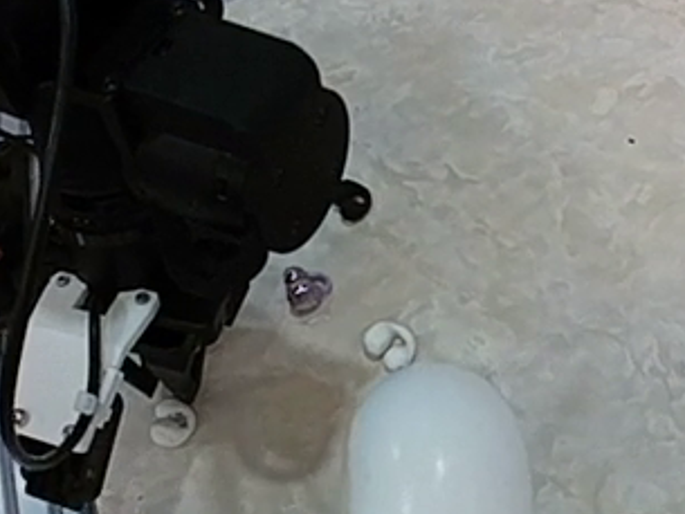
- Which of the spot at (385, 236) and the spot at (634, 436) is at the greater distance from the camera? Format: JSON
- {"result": "spot at (385, 236)"}
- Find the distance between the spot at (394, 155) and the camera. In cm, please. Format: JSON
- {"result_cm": 47.3}
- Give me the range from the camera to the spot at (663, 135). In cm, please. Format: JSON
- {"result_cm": 42.0}
